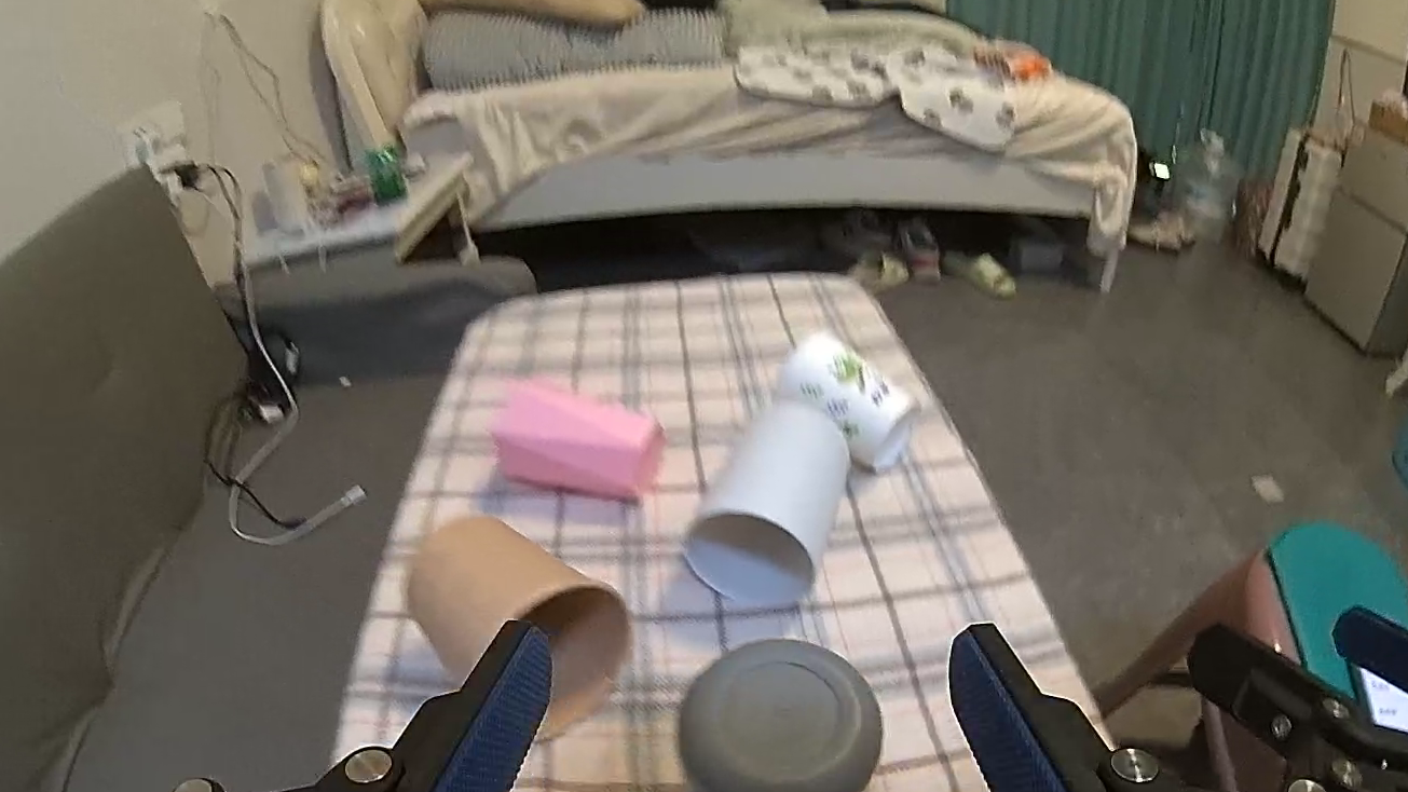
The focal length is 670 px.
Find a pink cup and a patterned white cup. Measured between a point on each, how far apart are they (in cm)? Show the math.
Pink cup: at (579, 439), depth ~ 39.3 cm
Patterned white cup: at (849, 396), depth ~ 41.5 cm
Offset across the image ~ 16.8 cm
Depth offset = 41.5 - 39.3 = 2.2 cm
Total distance = sqrt(offset across the image**2 + depth offset**2) = sqrt(16.8**2 + 2.2**2) = 16.9 cm
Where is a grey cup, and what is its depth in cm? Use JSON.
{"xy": [779, 758], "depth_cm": 18.9}
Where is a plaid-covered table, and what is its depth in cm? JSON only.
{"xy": [882, 617], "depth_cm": 34.9}
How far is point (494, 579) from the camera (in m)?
0.269
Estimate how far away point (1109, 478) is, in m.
1.180
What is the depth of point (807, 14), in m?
1.877
